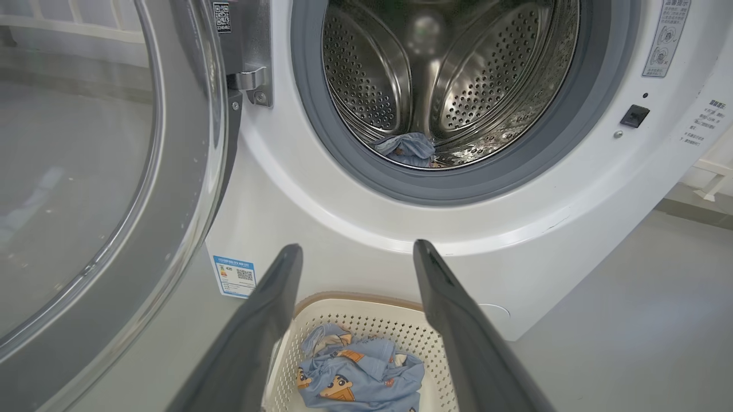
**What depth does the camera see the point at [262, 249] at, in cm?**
43.2 centimeters

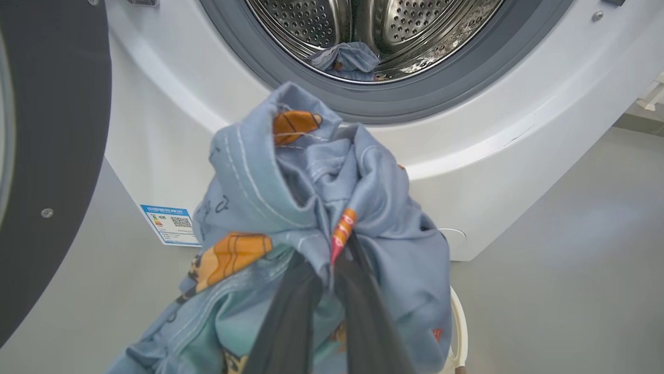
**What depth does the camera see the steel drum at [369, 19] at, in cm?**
53.0 centimeters

